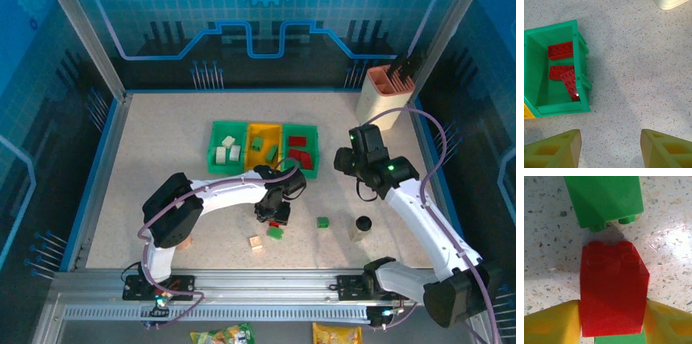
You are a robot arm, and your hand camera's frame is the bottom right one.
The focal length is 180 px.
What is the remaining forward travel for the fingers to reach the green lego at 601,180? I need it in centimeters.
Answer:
1.2 cm more.
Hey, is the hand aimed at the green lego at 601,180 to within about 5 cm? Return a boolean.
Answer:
False
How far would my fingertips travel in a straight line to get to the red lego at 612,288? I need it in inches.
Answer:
About 0.8 in straight-line.
